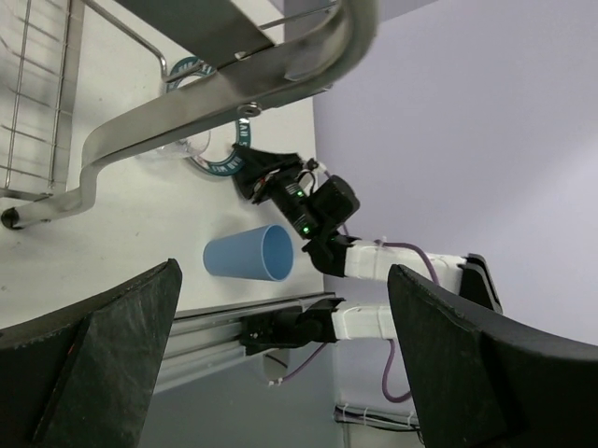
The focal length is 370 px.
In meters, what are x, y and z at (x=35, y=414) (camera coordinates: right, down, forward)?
(-0.050, 0.036, 0.069)

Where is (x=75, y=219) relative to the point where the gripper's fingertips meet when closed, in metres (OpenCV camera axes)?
(-0.255, -0.025, 0.276)

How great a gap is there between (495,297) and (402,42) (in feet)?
2.39

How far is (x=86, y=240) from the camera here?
43.4 centimetres

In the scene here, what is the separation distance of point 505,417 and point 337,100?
3.430 ft

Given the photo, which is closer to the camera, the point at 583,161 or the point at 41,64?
the point at 41,64

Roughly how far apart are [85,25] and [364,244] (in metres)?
0.49

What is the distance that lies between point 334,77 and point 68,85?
1.307ft

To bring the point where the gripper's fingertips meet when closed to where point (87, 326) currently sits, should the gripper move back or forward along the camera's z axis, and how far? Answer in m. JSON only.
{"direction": "back", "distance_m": 0.064}

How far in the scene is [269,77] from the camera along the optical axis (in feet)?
0.44

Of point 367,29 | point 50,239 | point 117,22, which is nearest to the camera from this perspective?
point 367,29

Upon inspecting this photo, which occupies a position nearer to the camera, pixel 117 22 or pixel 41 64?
pixel 41 64

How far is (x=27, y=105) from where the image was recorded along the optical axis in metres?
0.39

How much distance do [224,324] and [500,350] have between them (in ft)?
1.94

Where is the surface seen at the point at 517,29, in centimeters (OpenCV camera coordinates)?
(49.4, -44.4, 81.4)

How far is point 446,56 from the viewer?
0.89 metres

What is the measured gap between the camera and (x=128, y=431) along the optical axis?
0.11m

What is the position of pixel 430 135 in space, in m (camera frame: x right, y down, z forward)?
(0.325, -0.222, 0.893)

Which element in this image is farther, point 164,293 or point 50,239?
point 50,239

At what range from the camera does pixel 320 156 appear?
1.05 metres

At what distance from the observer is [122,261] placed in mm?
471

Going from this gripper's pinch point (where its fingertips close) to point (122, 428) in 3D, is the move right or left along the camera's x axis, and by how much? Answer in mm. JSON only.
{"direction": "left", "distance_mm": 43}

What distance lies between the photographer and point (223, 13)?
11.9 cm

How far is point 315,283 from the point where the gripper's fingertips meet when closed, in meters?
0.78

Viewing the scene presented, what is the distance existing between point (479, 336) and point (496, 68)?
0.94m

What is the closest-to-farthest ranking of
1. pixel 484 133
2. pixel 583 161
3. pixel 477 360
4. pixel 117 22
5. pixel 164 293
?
pixel 477 360 → pixel 164 293 → pixel 117 22 → pixel 583 161 → pixel 484 133

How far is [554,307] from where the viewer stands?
0.73 metres
